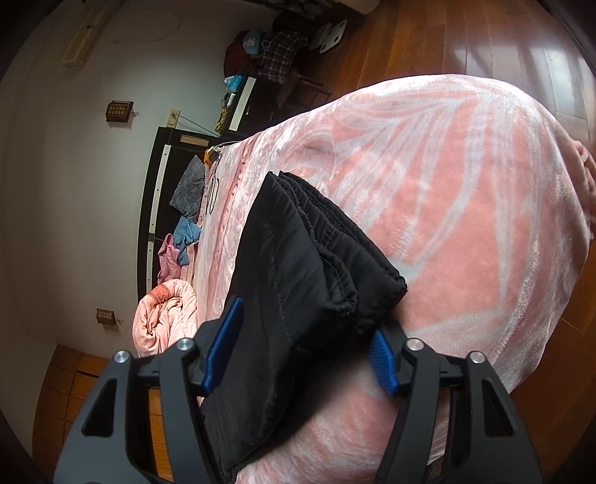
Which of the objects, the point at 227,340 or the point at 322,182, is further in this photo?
the point at 322,182

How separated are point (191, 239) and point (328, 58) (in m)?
1.661

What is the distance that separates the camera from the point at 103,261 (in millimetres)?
1677

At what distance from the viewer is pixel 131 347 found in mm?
2084

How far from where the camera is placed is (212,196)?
3.463 ft

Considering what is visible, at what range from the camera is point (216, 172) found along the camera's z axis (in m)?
1.168

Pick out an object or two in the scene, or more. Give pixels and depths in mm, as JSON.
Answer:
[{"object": "bedspread", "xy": [465, 205], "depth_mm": 77}, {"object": "pants", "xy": [304, 282], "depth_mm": 113}]

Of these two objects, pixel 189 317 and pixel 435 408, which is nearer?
pixel 435 408

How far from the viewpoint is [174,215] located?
69.70 inches

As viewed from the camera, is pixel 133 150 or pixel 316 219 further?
pixel 133 150

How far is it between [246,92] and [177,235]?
4.020ft

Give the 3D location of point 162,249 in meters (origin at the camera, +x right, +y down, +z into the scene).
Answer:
(-1.196, 0.046, 1.741)

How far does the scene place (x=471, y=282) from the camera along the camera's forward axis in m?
0.072

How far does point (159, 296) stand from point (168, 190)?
1041 millimetres

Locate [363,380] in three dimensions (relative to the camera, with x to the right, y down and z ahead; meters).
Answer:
(0.034, 0.073, 0.102)

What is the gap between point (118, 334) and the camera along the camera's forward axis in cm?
196.0

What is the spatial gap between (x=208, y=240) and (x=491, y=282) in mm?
907

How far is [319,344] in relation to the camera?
0.324 feet
